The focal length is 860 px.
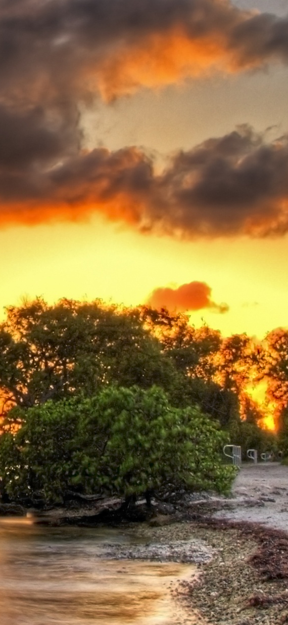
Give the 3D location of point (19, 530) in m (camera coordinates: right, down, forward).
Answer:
(-4.05, 7.12, 28.53)

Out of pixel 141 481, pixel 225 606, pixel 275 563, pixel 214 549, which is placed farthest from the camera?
pixel 141 481

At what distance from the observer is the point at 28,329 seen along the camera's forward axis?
40.4 m

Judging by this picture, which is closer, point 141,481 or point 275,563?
point 275,563

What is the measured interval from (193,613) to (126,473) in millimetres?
15359

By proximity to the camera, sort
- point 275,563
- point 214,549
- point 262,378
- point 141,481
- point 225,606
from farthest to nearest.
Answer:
1. point 262,378
2. point 141,481
3. point 214,549
4. point 275,563
5. point 225,606

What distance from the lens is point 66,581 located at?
1663cm

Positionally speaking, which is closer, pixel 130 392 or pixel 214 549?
pixel 214 549

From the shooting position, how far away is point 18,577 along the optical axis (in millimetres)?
17574

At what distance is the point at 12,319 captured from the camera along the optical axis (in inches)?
1629

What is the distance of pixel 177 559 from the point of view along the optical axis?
19230 mm

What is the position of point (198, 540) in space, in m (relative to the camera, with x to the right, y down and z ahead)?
(1.39, 5.80, 22.24)

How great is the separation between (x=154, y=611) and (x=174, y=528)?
12.9 metres

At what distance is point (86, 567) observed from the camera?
61.4 feet

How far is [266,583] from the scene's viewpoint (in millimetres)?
14636

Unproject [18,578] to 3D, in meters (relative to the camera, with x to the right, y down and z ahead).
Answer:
(-2.50, 5.31, 17.49)

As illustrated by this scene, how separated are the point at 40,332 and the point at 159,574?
22.9m

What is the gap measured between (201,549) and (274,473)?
23120mm

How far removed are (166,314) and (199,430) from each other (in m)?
35.0

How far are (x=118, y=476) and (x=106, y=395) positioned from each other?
300 centimetres

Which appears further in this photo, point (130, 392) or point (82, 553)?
point (130, 392)

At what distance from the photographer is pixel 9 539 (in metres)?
25.3

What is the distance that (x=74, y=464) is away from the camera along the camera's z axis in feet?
96.2
